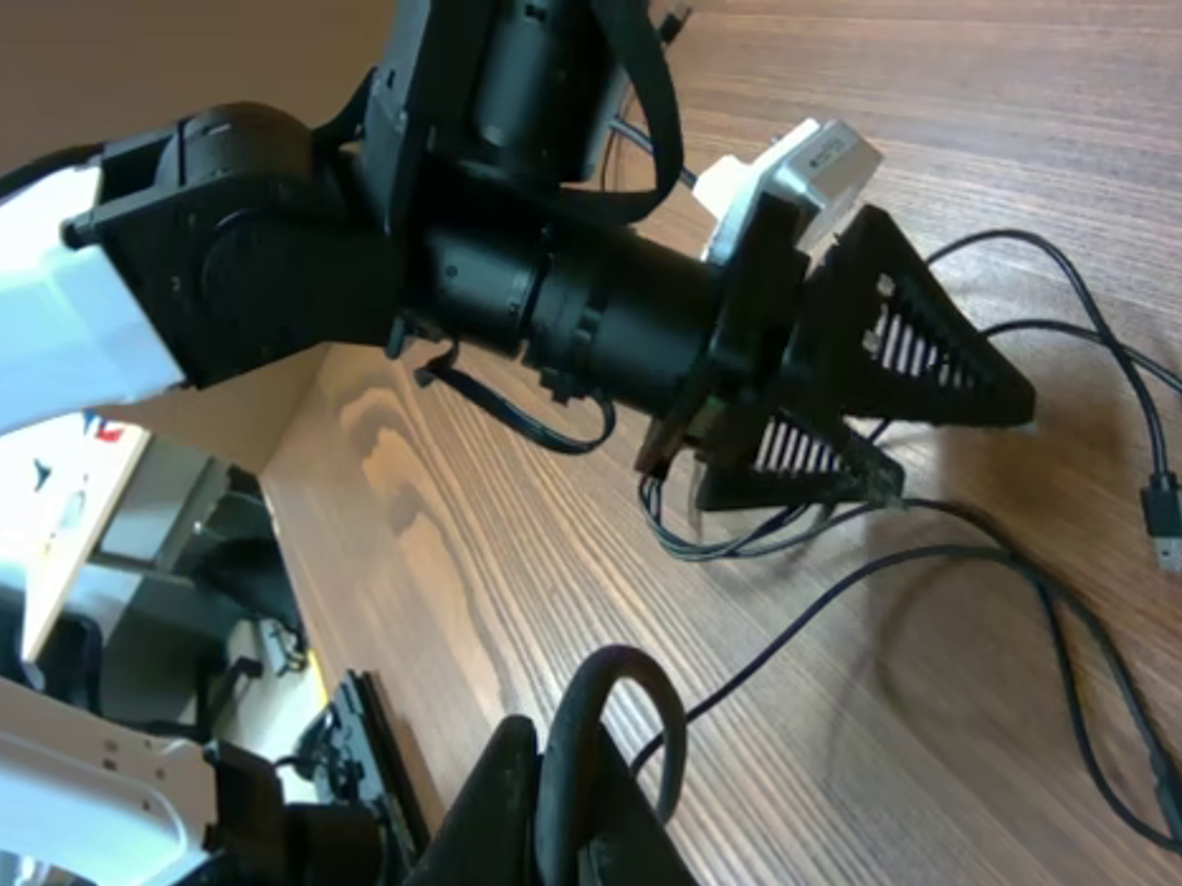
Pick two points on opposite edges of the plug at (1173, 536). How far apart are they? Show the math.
Actual span ≈ 3.3 cm
Edges: (1164, 475), (1178, 570)
Apparent span = √((1178 - 1164)² + (570 - 475)²) = 96 px
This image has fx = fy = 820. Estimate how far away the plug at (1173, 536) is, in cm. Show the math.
Depth = focal length · actual span / apparent span = 820 · 3.3 / 96 = 28.2 cm
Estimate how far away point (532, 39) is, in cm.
22.5
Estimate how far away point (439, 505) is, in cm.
64.3
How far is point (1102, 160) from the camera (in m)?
0.340
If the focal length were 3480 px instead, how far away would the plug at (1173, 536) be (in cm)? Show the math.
Depth = focal length · actual span / apparent span = 3480 · 3.3 / 96 = 119.6 cm
